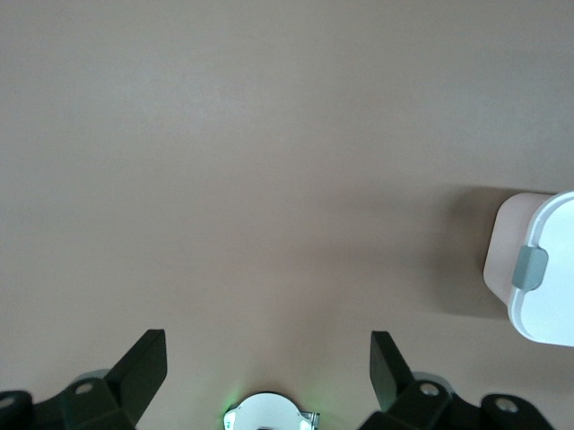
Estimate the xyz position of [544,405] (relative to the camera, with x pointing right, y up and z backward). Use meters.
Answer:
(0.539, -0.395, -0.730)

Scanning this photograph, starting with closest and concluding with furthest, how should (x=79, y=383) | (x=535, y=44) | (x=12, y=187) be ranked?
(x=79, y=383), (x=535, y=44), (x=12, y=187)

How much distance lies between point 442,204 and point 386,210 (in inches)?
4.13

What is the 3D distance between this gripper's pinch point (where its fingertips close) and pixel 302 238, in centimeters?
50.0

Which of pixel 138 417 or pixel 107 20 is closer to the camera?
pixel 138 417

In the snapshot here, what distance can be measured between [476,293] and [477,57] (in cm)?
43.4

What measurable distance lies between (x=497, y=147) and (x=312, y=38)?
1.243 feet

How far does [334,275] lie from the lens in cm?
67.7

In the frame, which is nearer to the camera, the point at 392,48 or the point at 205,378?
the point at 392,48

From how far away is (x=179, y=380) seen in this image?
0.74m

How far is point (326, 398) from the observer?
0.74 metres

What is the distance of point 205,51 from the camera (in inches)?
23.34

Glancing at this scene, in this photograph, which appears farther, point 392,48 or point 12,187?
point 12,187

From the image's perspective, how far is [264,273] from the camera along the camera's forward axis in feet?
2.23

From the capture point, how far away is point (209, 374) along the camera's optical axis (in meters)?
0.73

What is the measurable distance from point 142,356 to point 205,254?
55.6cm

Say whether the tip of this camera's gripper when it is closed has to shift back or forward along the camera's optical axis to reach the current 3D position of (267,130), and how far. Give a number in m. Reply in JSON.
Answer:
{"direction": "forward", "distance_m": 0.455}

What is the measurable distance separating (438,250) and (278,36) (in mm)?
484

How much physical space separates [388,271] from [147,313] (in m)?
0.49

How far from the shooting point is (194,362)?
0.73 meters

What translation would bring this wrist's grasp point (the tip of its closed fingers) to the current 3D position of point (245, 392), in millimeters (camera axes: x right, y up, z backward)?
(-85, -310, -575)

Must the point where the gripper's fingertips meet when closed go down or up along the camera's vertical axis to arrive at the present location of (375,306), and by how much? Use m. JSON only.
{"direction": "down", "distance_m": 0.113}

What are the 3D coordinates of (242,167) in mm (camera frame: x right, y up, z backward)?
(-86, 93, -635)

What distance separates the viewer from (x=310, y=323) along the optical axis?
70.0 centimetres

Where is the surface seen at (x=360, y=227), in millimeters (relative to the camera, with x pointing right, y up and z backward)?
(132, -15, -655)

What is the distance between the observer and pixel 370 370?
0.494 ft

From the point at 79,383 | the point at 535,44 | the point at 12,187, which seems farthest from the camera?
the point at 12,187
